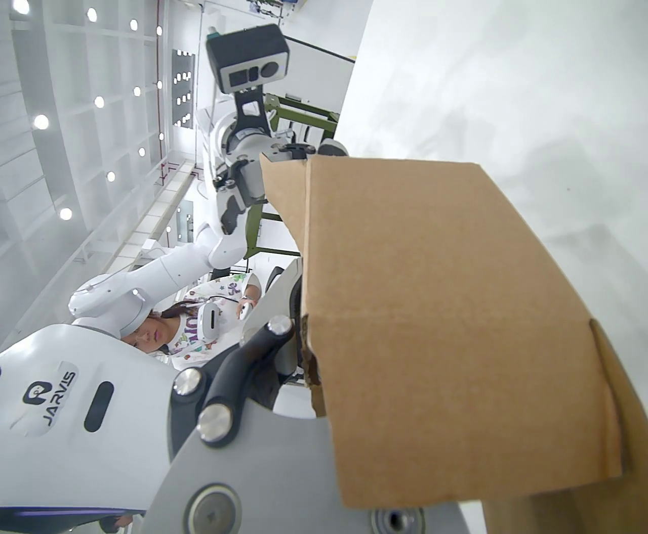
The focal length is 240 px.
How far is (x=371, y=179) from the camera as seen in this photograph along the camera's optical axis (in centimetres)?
9.5

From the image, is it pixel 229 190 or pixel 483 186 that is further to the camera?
pixel 229 190

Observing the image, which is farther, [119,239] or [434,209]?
[119,239]

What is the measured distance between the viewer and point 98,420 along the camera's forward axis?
30.0 cm

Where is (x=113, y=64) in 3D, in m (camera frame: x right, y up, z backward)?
(-3.952, 3.530, -4.237)

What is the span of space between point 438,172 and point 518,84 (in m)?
0.185

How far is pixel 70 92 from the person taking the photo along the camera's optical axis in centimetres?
355.3

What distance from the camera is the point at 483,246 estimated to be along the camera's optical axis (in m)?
0.073

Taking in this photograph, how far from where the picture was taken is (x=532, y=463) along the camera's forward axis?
0.139ft

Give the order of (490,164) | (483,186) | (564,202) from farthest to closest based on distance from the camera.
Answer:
(490,164), (564,202), (483,186)

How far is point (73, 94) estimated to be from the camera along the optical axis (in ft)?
11.878

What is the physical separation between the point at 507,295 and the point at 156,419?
0.496 m

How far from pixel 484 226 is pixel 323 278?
59mm

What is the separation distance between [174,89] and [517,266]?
300.67 inches

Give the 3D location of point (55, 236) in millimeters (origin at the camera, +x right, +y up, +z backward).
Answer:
(-4424, 209, -3719)

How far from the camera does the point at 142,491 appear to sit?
30.4 centimetres

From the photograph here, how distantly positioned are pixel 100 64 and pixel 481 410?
654.4 cm

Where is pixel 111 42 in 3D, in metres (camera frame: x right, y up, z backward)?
(-3.907, 3.861, -4.062)

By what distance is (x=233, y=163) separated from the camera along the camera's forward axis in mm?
235

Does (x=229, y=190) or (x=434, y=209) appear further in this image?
(x=229, y=190)

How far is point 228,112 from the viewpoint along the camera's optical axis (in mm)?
314

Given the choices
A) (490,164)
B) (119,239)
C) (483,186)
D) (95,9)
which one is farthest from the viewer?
(119,239)

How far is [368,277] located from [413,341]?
0.74 inches
